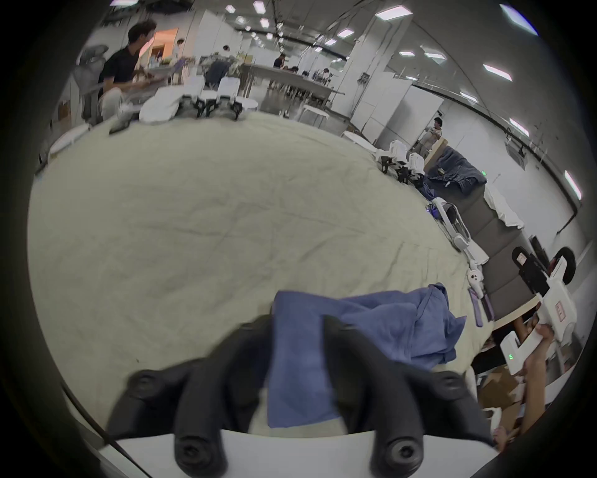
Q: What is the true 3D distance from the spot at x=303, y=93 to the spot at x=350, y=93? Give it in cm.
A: 160.9 centimeters
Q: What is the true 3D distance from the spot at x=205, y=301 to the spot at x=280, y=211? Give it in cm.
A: 20.4 centimeters
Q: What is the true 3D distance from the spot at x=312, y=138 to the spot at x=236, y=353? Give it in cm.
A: 79.3 centimeters
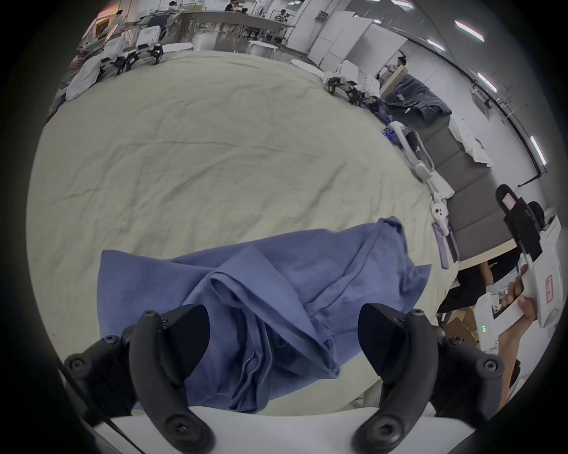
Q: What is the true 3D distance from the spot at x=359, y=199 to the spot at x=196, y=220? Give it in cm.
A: 27.1 centimeters
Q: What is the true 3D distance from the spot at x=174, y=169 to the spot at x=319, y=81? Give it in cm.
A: 82.5 centimeters
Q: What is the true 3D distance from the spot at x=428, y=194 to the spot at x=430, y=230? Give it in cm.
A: 24.2 centimeters
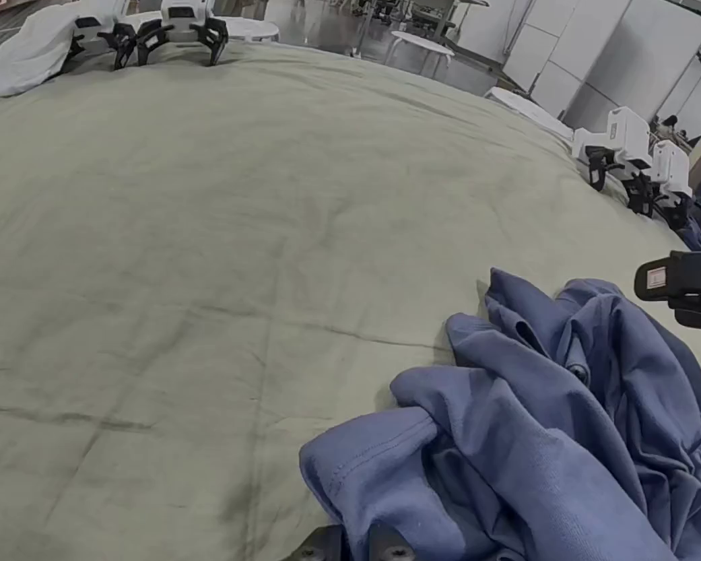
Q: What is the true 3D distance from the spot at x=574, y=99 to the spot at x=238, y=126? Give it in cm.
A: 375.5 centimeters
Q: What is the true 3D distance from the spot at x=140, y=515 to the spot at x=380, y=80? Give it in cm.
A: 73.8 centimeters
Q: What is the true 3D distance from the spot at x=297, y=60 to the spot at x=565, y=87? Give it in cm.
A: 362.7 centimeters
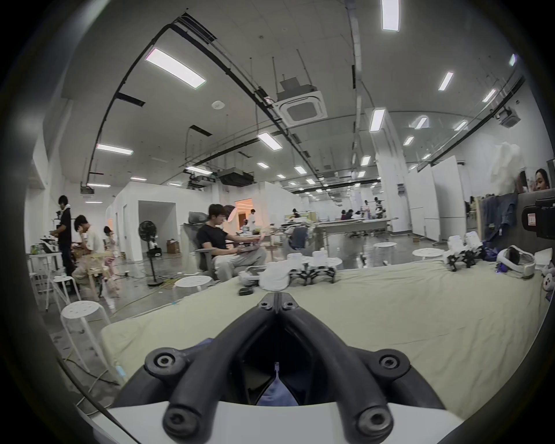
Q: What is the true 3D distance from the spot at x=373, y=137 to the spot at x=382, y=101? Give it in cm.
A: 158.9 centimeters
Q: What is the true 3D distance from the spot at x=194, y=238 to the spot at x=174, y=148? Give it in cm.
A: 706.3 centimeters
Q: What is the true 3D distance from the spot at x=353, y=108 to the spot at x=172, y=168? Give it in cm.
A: 896.5 centimeters
